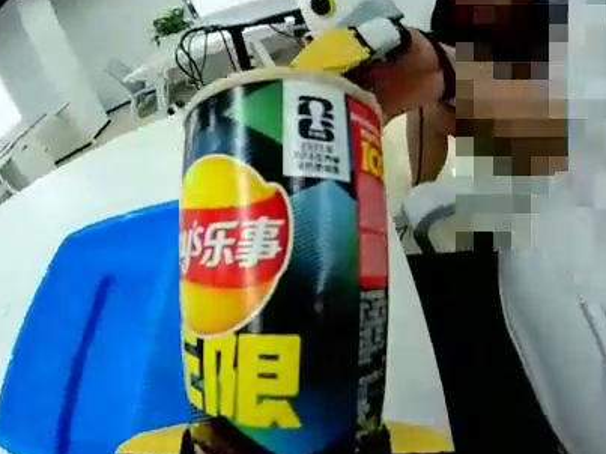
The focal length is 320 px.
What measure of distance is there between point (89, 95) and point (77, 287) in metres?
4.304

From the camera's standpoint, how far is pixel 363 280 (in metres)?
0.074

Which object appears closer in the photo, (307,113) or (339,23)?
(307,113)

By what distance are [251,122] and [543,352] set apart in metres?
0.247

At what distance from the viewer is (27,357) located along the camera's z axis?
0.178 m

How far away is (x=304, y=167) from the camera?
0.237 ft

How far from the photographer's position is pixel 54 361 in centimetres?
20.6

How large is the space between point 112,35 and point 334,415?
16.205 ft

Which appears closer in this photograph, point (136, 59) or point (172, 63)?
point (172, 63)

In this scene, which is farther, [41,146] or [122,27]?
[122,27]

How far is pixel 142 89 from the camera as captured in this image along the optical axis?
1.949 metres

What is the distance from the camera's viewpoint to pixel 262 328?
65 millimetres

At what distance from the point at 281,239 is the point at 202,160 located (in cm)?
2.9

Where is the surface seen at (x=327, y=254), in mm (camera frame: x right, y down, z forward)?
(5, 6, 70)

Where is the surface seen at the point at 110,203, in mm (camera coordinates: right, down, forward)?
(-303, -47, 437)

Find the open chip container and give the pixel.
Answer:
(284,346)

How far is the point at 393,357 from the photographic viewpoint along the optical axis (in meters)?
0.198

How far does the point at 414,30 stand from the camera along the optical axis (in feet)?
0.756
